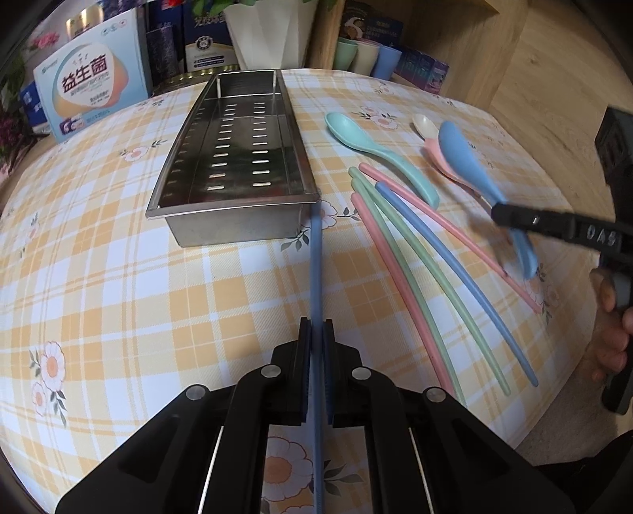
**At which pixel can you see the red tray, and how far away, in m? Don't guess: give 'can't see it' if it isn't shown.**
can't see it

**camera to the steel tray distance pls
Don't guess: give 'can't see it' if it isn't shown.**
Approx. 0.133 m.

